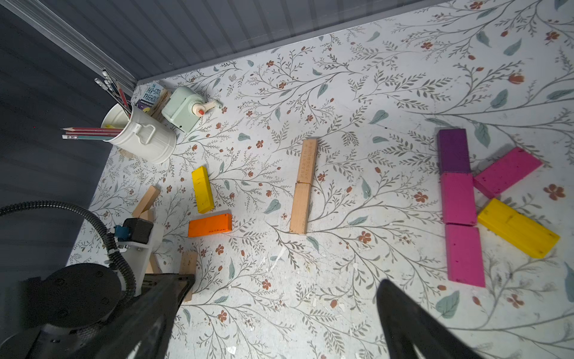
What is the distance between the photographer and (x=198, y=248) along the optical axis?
384 mm

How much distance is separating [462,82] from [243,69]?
43.1 centimetres

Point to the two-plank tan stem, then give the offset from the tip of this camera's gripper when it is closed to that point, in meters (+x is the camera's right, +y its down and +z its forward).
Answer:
(302, 186), offset (0.040, -0.035, 0.235)

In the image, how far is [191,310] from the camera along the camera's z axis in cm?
35.0

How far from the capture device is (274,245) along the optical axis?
33.1cm

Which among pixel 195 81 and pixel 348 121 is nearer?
pixel 348 121

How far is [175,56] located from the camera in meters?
0.59

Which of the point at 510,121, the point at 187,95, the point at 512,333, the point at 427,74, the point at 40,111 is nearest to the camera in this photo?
the point at 512,333

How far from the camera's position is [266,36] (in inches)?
19.35

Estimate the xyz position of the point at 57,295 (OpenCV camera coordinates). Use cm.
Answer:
(-17.9, 9.1, 16.3)

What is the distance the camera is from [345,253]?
0.949 feet

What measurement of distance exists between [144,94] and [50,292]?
0.57 metres

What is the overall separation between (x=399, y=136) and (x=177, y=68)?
2.144 ft

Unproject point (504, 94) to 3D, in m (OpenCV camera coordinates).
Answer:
(0.314, -0.104, 0.278)

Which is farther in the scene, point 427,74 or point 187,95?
point 187,95

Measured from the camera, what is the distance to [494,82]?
0.943ft

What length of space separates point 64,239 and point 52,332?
1.821 ft

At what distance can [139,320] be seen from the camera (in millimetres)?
72
